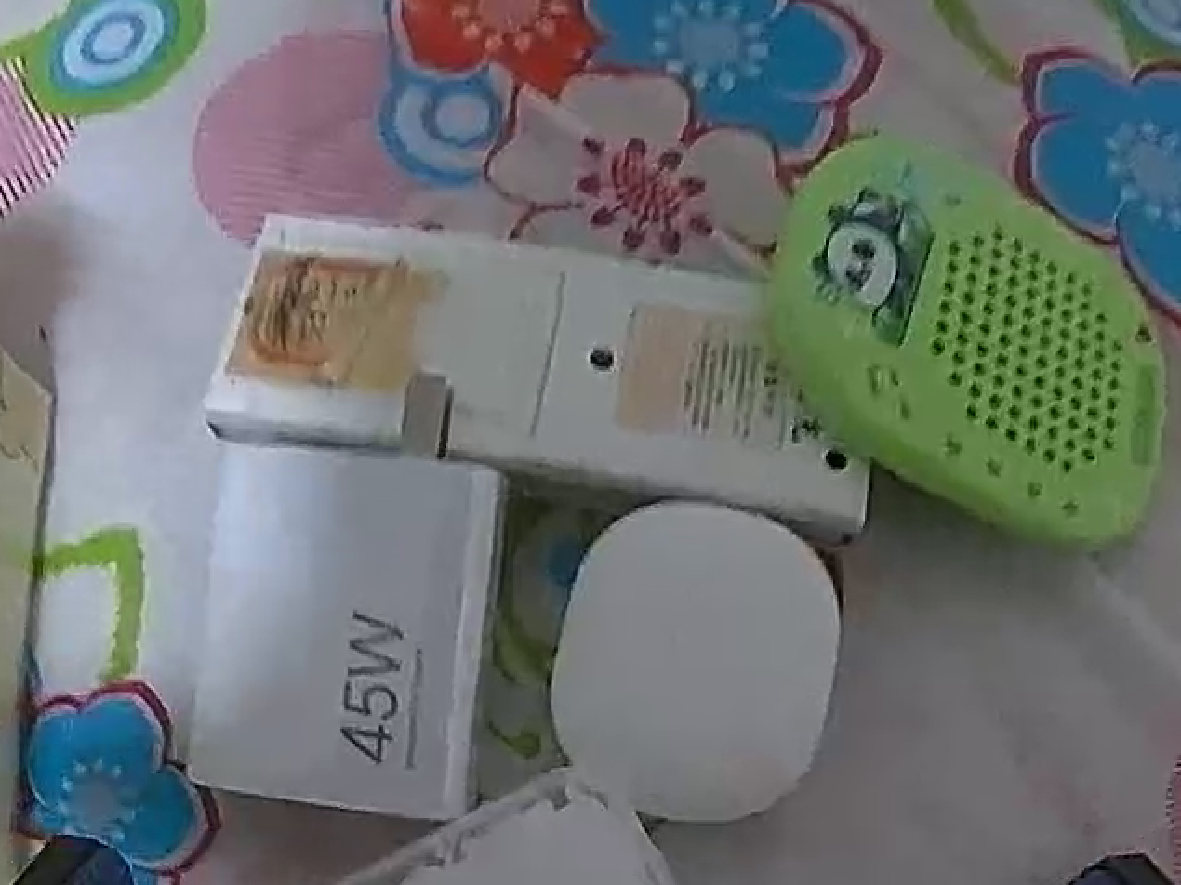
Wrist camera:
<question>With x growing to the right, is centre_x minus the green panda speaker's x less than zero?
Options: yes | no</question>
<answer>yes</answer>
<question>If the aim is to nudge the white rounded pod so it ends up further from the green panda speaker, should the gripper contact the white rounded pod on its left or right side from the camera's perspective?
Options: left | right</question>
<answer>right</answer>
